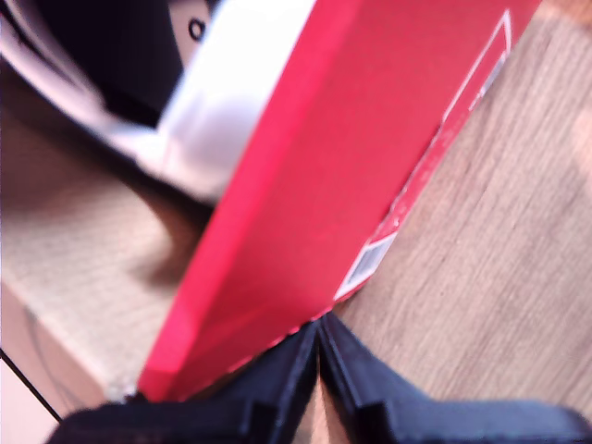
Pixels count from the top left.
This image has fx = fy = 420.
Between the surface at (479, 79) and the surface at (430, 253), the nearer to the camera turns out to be the surface at (479, 79).
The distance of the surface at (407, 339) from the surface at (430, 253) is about 1.2 inches.
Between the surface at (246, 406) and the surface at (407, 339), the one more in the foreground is the surface at (246, 406).
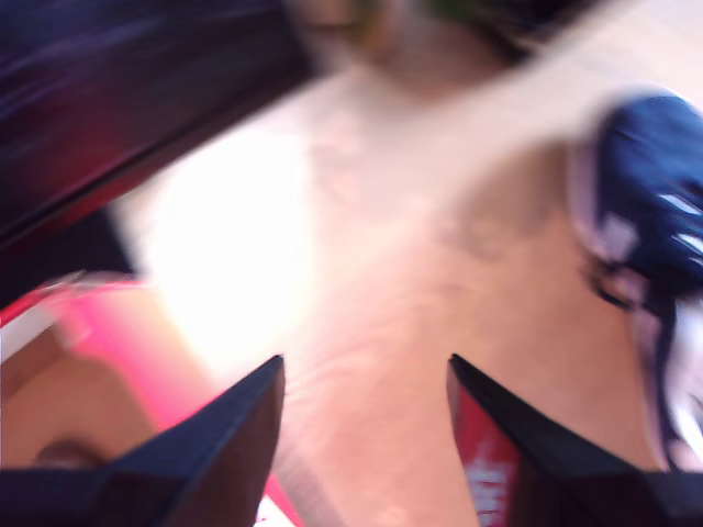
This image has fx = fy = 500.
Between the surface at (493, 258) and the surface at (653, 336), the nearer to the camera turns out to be the surface at (653, 336).
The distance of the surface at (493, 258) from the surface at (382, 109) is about 5.4 inches.
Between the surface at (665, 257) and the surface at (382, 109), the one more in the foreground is the surface at (665, 257).
